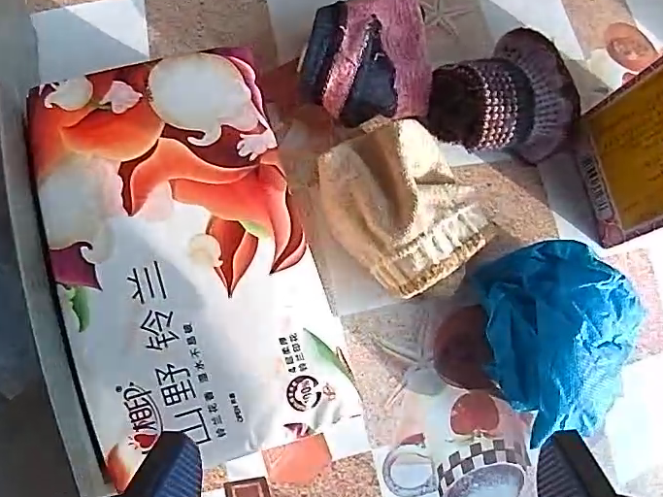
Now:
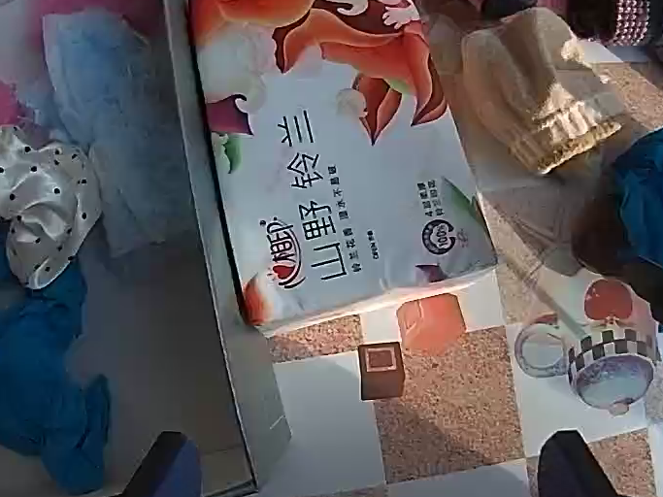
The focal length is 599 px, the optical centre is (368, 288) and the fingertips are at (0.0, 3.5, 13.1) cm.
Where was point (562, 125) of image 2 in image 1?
[425, 250]
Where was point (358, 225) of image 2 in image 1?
[219, 388]
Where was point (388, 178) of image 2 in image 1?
[248, 334]
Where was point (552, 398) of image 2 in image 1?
out of view
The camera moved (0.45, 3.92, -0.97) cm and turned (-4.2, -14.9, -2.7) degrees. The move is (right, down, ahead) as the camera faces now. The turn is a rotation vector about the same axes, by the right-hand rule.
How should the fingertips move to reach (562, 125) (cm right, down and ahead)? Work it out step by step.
Same point in image 1: (425, 250)
Lens distortion: too large to triangulate
Depth by eye ≈ 24.0 cm
Right of the camera ≈ 8.3 cm
Down from the camera ≈ -7.0 cm
From the fingertips = (right, down, depth) - fingertips = (8.3, -7.0, 24.0) - (0.0, 3.5, 13.1) = (8.3, -10.5, 10.9) cm
Between the fingers? no
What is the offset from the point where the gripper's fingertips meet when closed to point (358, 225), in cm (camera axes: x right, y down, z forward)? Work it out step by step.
Same point in image 1: (219, 388)
Lens distortion: small
With the camera's turn undone = (219, 388) rotated by (4.2, 14.9, 2.7) degrees = (375, 338)
Parallax in y = 338 - 225 = 113 px
Pixels from centre = 338 - 288 = 50 px
Depth = (focal length * move down - pixels from centre * move ahead) / parallax = (599 * 3.92 - 50 * (-0.97)) / 113 = (2348.08 - (-48.5)) / 113 = 2396.58 / 113 = 21.2 cm
Right of the camera = (x - centre x) * depth / focal length = (358 - 368) * 21.2 / 599 = -0.4 cm
Down from the camera = (y - centre y) * depth / focal length = (225 - 288) * 21.2 / 599 = -2.2 cm
From the fingertips = (right, down, depth) - fingertips = (-0.4, -2.2, 21.2) - (0.0, 3.5, 13.1) = (-0.4, -5.7, 8.1) cm
Between the fingers? no
